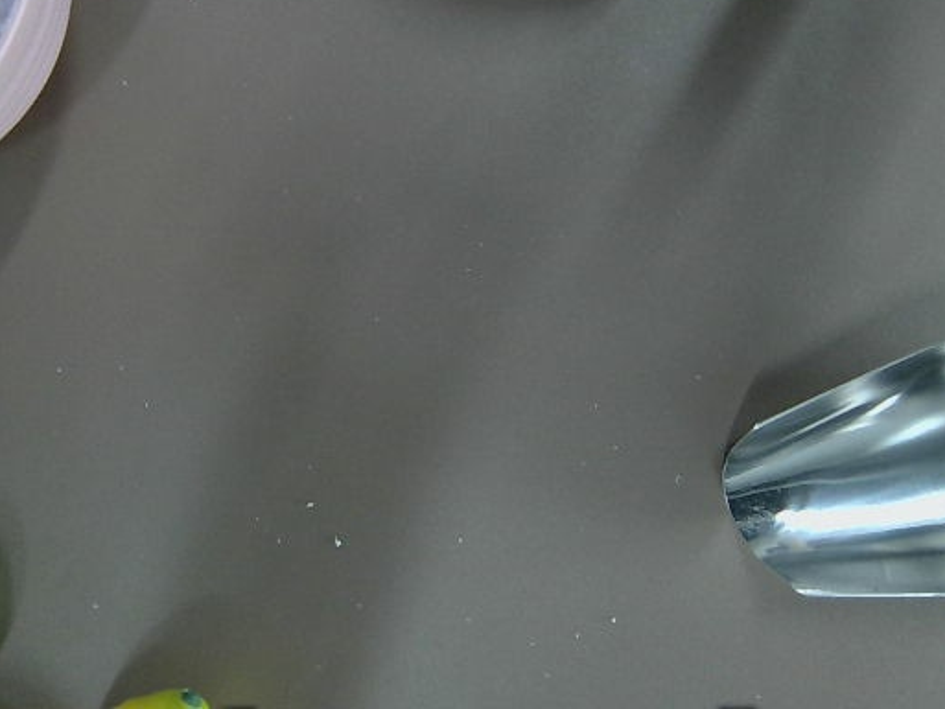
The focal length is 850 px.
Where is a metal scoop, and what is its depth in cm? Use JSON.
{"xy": [879, 468], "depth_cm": 33.2}
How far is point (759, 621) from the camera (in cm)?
34.7
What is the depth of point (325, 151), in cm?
36.8
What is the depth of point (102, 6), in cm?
37.8
